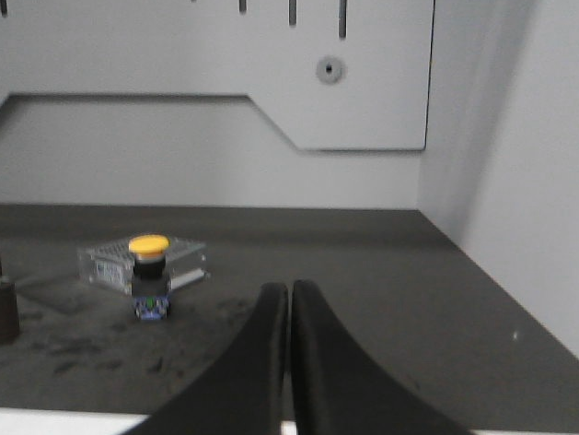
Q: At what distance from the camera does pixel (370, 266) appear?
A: 61.9 centimetres
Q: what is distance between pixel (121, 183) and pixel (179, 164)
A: 14.2 centimetres
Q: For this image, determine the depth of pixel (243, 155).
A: 98.6 centimetres
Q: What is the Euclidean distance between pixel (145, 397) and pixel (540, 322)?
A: 37.0 centimetres
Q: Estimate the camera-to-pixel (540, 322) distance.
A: 45.5 centimetres
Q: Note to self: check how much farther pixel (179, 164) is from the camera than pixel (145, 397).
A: 66.1 centimetres
